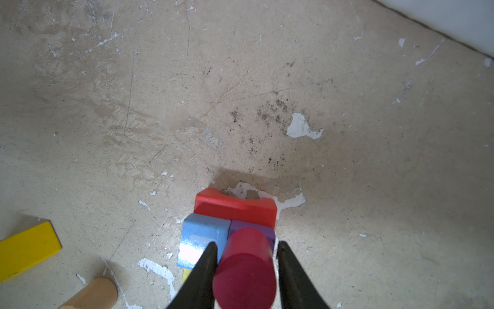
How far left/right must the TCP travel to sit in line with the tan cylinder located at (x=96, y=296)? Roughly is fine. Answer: left: 12 centimeters
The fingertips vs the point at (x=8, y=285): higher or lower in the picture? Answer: higher
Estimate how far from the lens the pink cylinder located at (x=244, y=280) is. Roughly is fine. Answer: approximately 8 centimeters
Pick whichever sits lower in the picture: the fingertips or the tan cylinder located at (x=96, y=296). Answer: the tan cylinder located at (x=96, y=296)
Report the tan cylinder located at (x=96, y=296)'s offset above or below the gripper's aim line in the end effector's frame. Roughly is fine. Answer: down: 8 centimeters
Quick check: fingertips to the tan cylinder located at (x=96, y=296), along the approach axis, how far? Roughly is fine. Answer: approximately 2 centimeters
